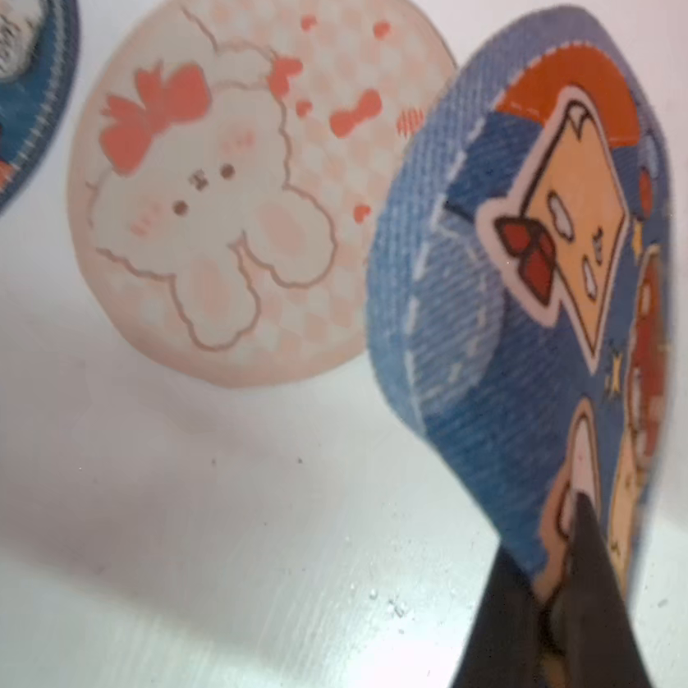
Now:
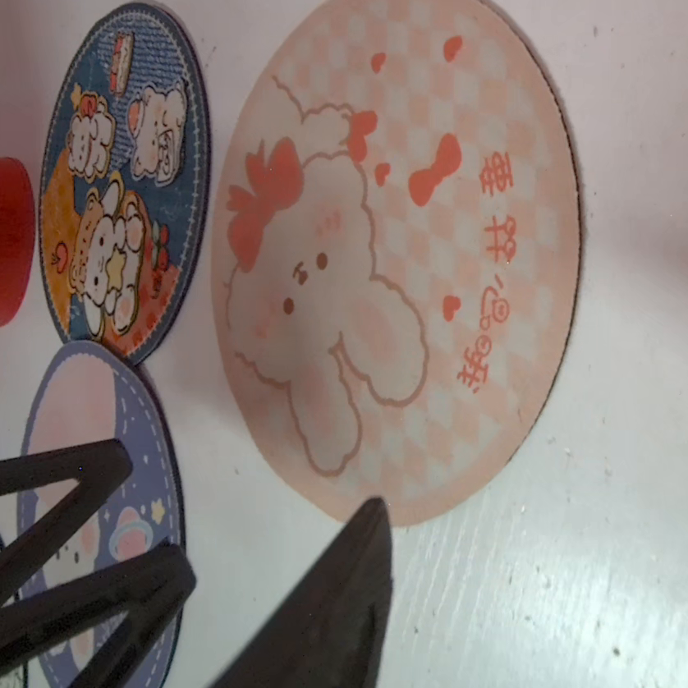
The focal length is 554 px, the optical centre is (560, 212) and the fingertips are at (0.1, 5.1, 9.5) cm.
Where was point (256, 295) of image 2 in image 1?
[136, 197]
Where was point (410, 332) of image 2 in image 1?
[320, 231]
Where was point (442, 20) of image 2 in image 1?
[374, 8]
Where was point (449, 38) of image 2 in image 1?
[379, 21]
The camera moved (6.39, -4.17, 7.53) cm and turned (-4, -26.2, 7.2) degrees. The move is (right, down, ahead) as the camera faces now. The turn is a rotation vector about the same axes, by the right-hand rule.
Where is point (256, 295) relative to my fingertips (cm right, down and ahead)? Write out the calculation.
Match in image 1: (136, 197)
Lens distortion: small
With the camera's turn undone = (136, 197) rotated by (4, 26.2, -7.2) degrees = (448, 193)
Parallax in x = 448 - 256 = 192 px
Pixels from centre = 448 - 560 = -112 px
Depth = (focal length * move right - pixels from centre * move ahead) / parallax = (554 * 6.39 - (-112) * 7.53) / 192 = (3540.06 - (-843.36)) / 192 = 4383.42 / 192 = 22.8 cm
Right of the camera: about -12.5 cm
Down from the camera: about 3.2 cm
From the fingertips = (right, down, depth) - fingertips = (-12.5, 3.2, 22.8) - (0.1, 5.1, 9.5) = (-12.6, -1.9, 13.3) cm
Between the fingers? no
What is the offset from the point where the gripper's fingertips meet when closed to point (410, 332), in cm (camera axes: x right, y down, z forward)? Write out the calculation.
Match in image 1: (320, 231)
Lens distortion: small
With the camera's turn undone = (320, 231) rotated by (4, 26.2, -7.2) degrees = (588, 204)
Parallax in x = 588 - 410 = 178 px
Pixels from centre = 588 - 560 = 28 px
Depth = (focal length * move right - pixels from centre * move ahead) / parallax = (554 * 6.39 - 28 * 7.53) / 178 = (3540.06 - 210.84) / 178 = 3329.22 / 178 = 18.7 cm
Right of the camera: about -5.0 cm
Down from the camera: about 3.8 cm
From the fingertips = (right, down, depth) - fingertips = (-5.0, 3.8, 18.7) - (0.1, 5.1, 9.5) = (-5.1, -1.3, 9.2) cm
Between the fingers? no
